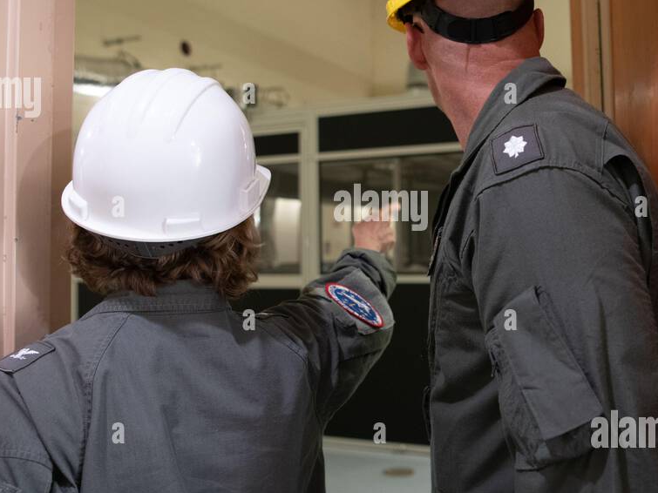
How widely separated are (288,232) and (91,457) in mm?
3307

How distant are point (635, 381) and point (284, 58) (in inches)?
245

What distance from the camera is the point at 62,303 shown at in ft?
3.82

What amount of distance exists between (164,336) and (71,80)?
550 millimetres

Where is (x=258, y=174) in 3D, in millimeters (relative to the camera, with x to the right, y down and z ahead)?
(-105, -109, 1022)

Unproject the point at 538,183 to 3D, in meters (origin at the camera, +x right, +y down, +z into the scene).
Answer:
(0.23, -0.07, 0.73)

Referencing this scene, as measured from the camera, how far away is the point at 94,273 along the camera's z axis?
3.04 ft

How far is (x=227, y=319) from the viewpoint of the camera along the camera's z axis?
35.8 inches

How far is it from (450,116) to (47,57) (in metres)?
0.66

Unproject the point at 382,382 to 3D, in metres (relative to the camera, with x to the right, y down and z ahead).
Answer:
(0.30, 0.75, 3.64)

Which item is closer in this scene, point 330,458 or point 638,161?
point 638,161

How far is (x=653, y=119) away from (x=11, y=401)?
1.07 meters

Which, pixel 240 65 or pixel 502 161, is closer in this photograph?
pixel 502 161

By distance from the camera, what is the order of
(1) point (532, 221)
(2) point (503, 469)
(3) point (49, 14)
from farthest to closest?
(3) point (49, 14)
(2) point (503, 469)
(1) point (532, 221)

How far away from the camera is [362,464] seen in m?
3.55

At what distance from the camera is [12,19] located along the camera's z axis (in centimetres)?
108

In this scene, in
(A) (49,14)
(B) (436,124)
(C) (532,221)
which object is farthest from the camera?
(B) (436,124)

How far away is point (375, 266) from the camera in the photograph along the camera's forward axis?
125cm

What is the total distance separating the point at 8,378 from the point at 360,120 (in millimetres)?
3144

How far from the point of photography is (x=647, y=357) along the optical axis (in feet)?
2.24

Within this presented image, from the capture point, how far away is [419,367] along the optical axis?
3.53 metres

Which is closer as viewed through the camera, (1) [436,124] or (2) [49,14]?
(2) [49,14]

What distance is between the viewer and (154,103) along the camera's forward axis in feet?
2.92
